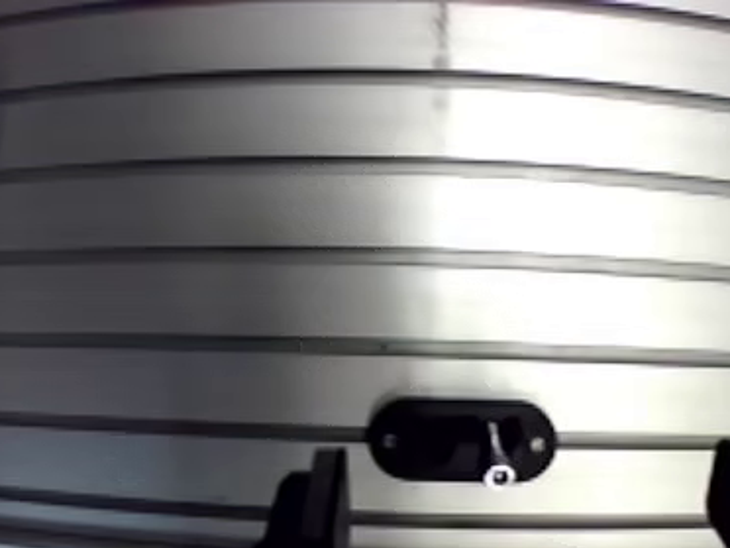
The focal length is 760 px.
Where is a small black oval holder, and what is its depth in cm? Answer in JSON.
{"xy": [426, 440], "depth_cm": 41.0}
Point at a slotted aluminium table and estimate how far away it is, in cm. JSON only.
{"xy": [356, 215], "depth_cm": 40.2}
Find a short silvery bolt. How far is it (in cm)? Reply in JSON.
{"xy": [499, 456], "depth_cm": 37.9}
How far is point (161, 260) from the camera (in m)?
0.410
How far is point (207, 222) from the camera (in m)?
0.404
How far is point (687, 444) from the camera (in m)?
0.423
